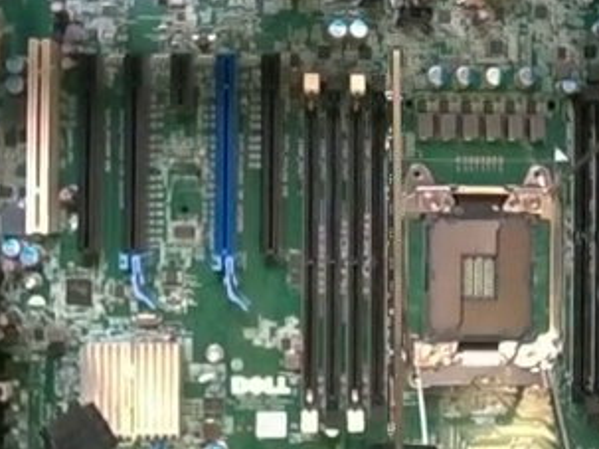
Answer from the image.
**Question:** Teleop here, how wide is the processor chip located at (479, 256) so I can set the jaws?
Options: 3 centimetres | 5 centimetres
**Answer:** 5 centimetres

